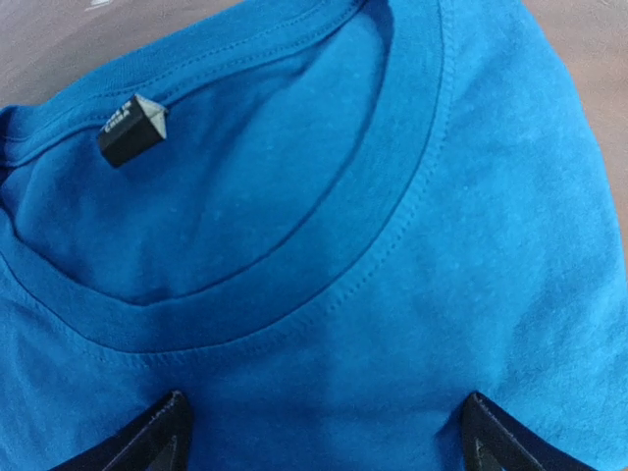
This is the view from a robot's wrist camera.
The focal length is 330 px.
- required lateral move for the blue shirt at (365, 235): Right
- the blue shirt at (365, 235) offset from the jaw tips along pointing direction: 2 cm
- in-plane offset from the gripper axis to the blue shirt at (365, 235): 1 cm to the right, 5 cm up
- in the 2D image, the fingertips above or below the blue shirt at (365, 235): Below
